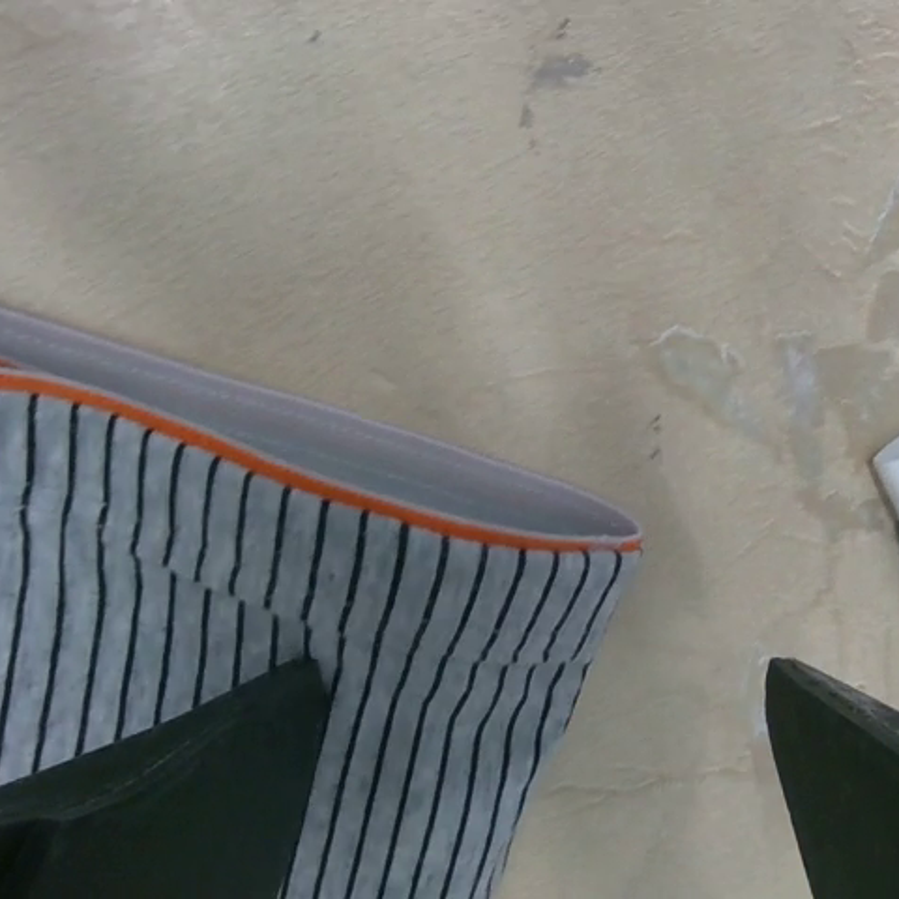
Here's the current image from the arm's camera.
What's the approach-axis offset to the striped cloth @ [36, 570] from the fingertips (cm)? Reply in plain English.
Roughly 0.5 cm ahead of the tips.
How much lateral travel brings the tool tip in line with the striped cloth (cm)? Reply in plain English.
Close to 8.5 cm left.
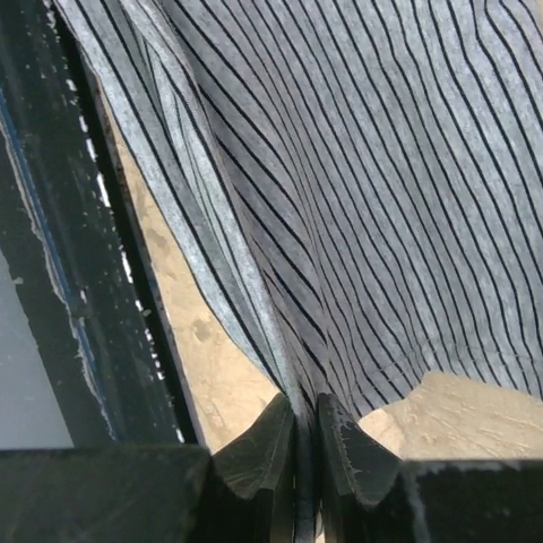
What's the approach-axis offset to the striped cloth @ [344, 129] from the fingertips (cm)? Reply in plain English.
Roughly 9.5 cm ahead of the tips.
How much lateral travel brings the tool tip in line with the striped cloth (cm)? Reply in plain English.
Close to 1.5 cm right.
